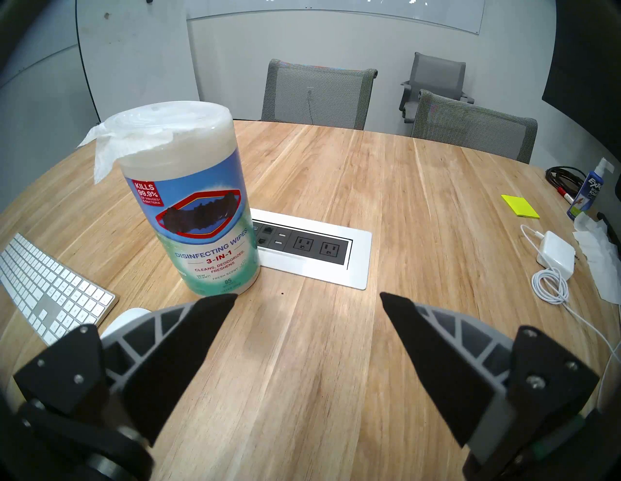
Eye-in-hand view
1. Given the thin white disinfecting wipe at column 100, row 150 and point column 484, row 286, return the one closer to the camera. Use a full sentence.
Weighing the thin white disinfecting wipe at column 100, row 150 against point column 484, row 286 for camera distance, the nearer is the thin white disinfecting wipe at column 100, row 150.
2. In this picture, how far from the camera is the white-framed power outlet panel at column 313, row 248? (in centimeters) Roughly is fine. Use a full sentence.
The depth of the white-framed power outlet panel at column 313, row 248 is 37 cm.
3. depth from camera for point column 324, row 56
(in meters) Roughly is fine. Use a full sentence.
Seen from the camera, point column 324, row 56 lies at a depth of 1.99 m.
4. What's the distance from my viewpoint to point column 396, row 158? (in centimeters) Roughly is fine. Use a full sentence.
Point column 396, row 158 sits 62 cm from the camera.
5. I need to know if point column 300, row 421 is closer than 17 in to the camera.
yes
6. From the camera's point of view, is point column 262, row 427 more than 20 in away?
no
